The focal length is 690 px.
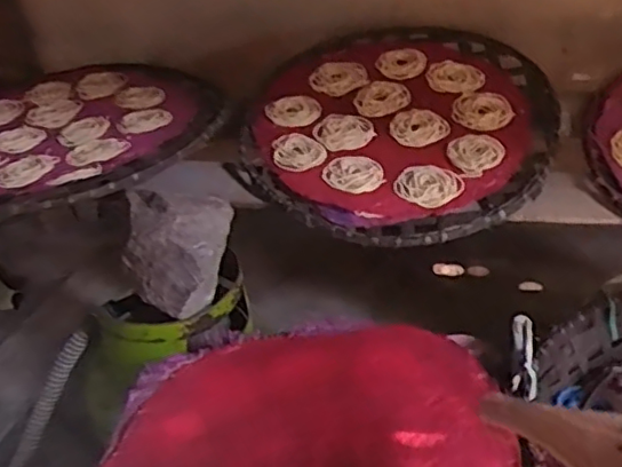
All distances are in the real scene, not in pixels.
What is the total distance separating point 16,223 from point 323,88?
83.4cm

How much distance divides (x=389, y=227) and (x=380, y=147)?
0.475 feet

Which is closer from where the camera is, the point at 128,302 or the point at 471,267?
the point at 128,302

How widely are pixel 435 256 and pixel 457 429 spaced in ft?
2.118

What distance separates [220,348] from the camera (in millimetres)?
736

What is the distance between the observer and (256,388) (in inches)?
26.46

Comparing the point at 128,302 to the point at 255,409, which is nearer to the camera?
the point at 255,409

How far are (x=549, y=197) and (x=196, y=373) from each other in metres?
0.437

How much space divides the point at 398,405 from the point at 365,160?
0.326 meters

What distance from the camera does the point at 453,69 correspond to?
37.62 inches

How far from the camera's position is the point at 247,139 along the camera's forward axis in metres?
0.878

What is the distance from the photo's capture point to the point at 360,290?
1.275m

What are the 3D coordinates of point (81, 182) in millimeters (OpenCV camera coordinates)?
(-261, -58, 792)

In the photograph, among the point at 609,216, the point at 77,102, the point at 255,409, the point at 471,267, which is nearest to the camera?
the point at 255,409

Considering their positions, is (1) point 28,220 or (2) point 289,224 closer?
(2) point 289,224

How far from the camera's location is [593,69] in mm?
1144

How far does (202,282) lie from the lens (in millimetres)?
732

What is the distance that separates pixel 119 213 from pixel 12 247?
9.79 inches

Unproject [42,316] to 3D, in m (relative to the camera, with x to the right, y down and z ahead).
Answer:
(-0.472, 0.146, 1.221)

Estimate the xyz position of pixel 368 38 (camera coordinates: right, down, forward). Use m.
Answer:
(0.085, -0.288, 1.028)

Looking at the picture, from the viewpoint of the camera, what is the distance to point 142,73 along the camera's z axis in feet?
3.503

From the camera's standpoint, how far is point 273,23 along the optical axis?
1394 millimetres

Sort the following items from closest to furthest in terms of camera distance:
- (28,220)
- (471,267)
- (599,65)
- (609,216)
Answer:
(609,216), (599,65), (471,267), (28,220)
